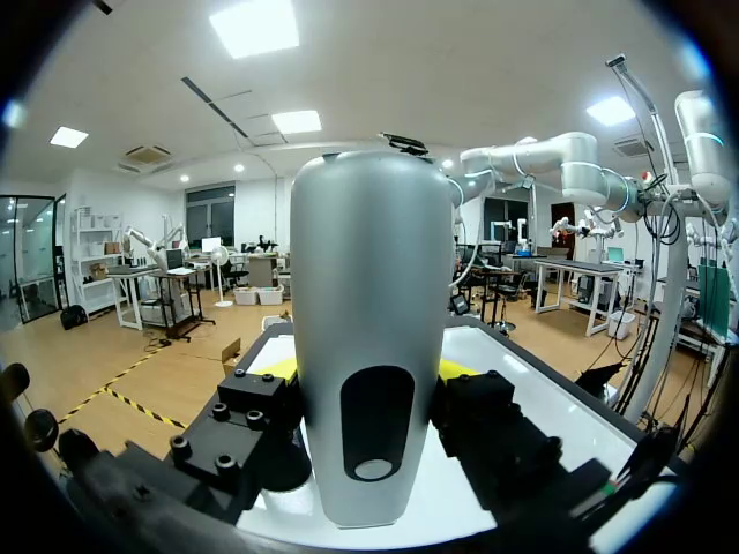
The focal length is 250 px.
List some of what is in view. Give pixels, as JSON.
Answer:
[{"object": "probe", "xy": [370, 289]}]

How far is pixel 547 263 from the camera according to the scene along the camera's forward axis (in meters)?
2.63

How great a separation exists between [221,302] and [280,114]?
2.98m

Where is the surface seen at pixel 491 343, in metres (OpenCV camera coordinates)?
(0.309, 0.189, 0.544)

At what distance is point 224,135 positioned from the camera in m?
2.68

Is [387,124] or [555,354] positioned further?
[387,124]

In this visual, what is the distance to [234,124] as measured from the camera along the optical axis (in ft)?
8.01

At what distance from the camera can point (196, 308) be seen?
288.5cm

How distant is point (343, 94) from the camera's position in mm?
2185

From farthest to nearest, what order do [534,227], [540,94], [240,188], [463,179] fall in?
[240,188] → [534,227] → [540,94] → [463,179]

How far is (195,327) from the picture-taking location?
2420 mm

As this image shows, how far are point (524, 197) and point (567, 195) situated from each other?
18.168 ft

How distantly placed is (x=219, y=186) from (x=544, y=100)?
6479 millimetres

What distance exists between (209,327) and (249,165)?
3207 mm

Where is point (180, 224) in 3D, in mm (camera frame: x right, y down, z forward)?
(-2812, -662, 2802)

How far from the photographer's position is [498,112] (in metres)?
2.31

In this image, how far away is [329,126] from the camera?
3007 millimetres

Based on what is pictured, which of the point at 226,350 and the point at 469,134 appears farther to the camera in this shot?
the point at 469,134
